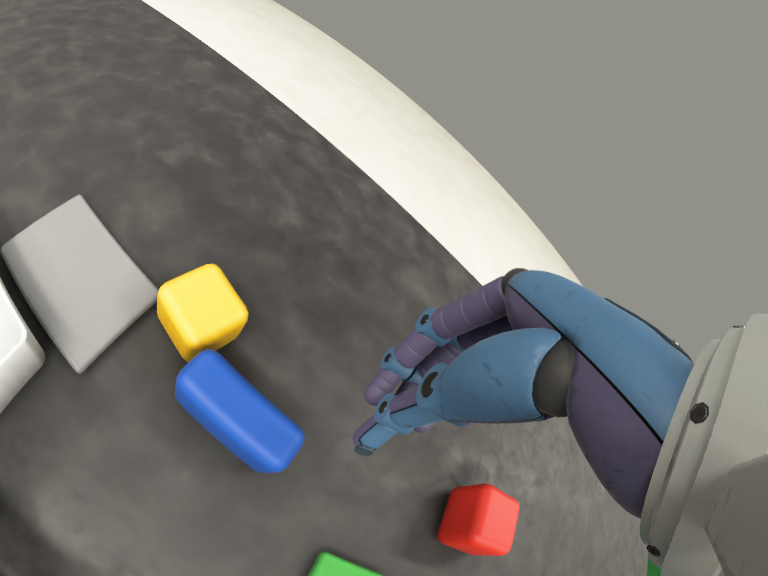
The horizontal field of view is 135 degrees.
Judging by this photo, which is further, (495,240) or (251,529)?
(495,240)

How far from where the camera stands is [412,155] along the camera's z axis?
8.666 feet

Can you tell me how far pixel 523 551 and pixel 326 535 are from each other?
10.52 inches

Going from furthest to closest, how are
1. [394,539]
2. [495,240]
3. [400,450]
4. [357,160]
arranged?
1. [495,240]
2. [357,160]
3. [400,450]
4. [394,539]

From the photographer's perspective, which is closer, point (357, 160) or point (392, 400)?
point (392, 400)

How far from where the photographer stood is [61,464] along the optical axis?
0.107 meters

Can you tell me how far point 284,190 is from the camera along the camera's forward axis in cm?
34.8

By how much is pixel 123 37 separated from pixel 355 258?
21.40 inches

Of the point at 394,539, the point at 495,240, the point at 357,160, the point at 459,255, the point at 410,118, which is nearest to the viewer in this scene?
the point at 394,539

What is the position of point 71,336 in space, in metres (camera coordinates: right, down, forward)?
(-0.207, 0.032, 0.144)

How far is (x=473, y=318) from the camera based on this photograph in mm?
145

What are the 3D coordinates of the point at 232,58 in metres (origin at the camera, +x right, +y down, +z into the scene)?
(-1.136, -1.721, 1.835)

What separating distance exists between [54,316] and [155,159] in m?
0.190

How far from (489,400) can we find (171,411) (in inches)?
7.90

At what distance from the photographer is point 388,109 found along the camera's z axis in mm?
2960

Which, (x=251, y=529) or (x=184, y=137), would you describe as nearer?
(x=251, y=529)

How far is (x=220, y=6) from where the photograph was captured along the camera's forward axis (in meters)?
2.255

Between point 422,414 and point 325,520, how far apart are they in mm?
151

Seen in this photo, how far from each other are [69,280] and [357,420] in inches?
10.12

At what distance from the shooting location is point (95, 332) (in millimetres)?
157

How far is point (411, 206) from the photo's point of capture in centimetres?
214.5

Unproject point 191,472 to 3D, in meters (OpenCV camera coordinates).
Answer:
(-0.126, 0.120, 0.163)

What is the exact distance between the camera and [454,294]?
1.470ft
